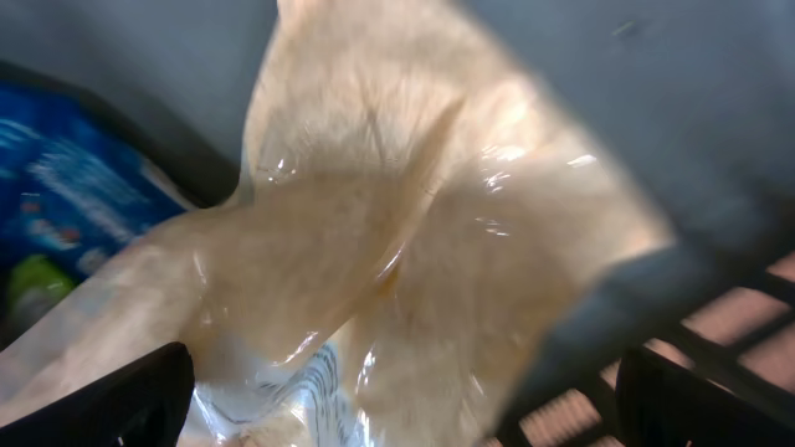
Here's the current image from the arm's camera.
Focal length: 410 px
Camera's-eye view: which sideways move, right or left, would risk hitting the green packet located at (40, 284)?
left

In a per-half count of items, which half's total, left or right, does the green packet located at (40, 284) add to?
left

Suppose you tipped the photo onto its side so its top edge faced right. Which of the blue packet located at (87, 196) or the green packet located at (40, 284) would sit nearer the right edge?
the blue packet

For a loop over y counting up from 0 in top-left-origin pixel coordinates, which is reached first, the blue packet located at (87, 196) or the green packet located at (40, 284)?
the blue packet

